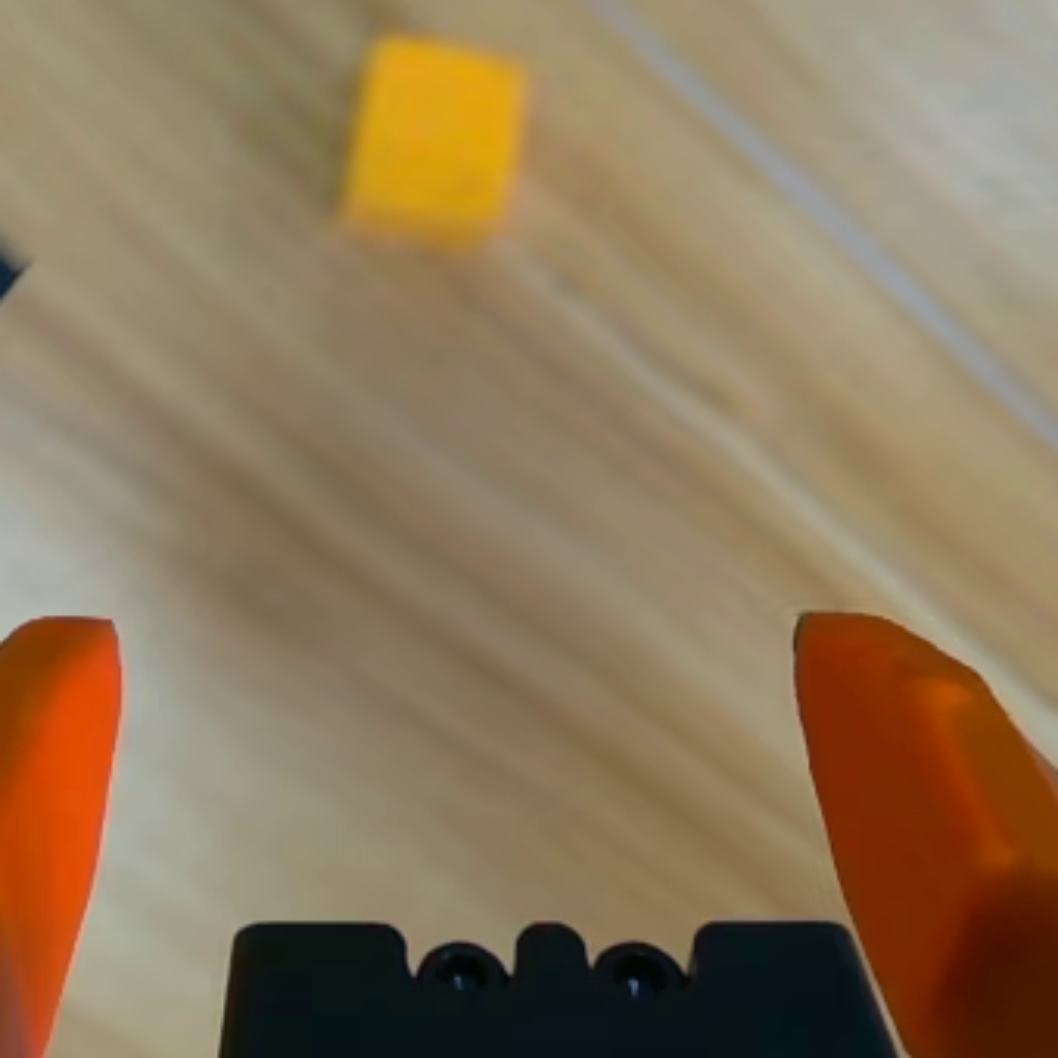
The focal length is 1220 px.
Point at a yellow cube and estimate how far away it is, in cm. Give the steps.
Pixel: (437, 138)
Opposite edges: (349, 127), (521, 158)
Apparent size = √((521 - 349)² + (158 - 127)²) = 175 px
Physical size ≈ 4.2 cm
Distance = focal length × physical size / apparent size = 1220 × 4.2 / 175 = 29.3 cm
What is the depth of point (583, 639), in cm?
35.7
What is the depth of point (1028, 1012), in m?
0.10
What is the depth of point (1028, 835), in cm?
10.5
